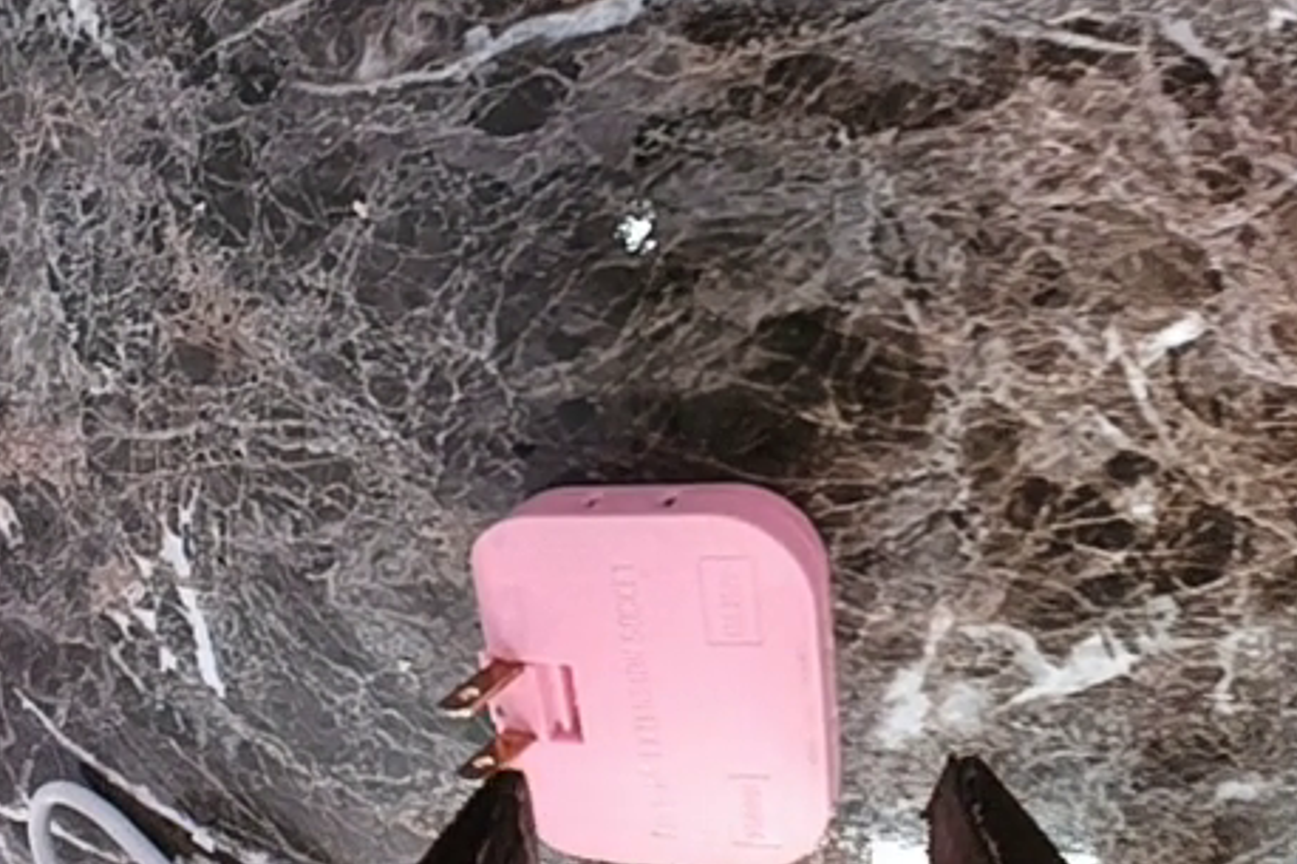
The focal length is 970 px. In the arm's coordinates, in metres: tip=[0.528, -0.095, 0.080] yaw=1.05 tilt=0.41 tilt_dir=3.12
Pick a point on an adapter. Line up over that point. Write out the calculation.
Adapter: at (655, 681)
Spot straight below the gripper: (796, 646)
Offset right in the picture ≈ -0.021 m
Offset up in the picture ≈ -0.007 m
Picture right, in the arm's axes = (cos(yaw), sin(yaw)) = (cos(1.05), sin(1.05)) = (0.498, 0.867)
Picture up, in the arm's axes = (-sin(yaw), cos(yaw)) = (-0.867, 0.498)
Move = offset right * picture right + offset up * picture up = -0.021 * (0.498, 0.867) + (-0.007) * (-0.867, 0.498) = (-0.004, -0.022) m
New position = tip + move = (0.528, -0.095) + (-0.004, -0.022) = (0.524, -0.117) m
Distance to move = sqrt((-0.004)^2 + (-0.022)^2) = 0.022 m
Lined up before moving (within 0.02 m)? 0.022 >= 0.02, so no
